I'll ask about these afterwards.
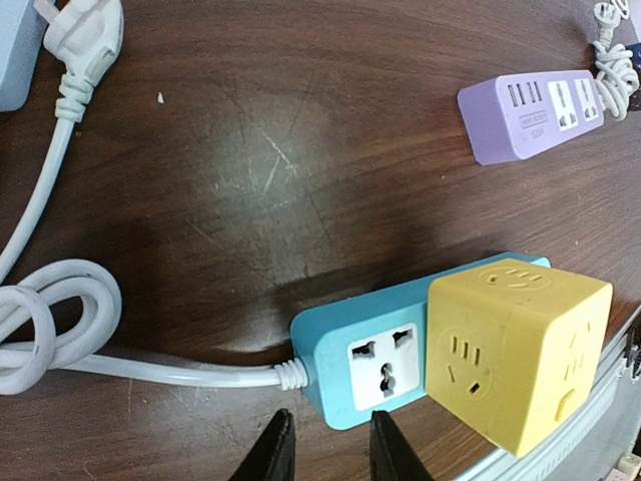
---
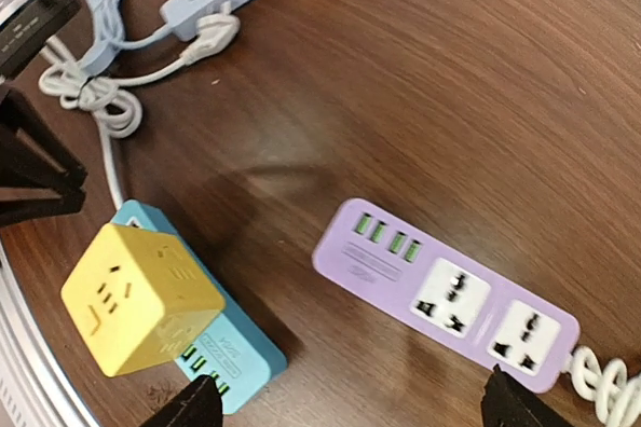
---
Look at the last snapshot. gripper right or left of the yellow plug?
right

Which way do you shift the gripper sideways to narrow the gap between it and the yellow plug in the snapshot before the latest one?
right

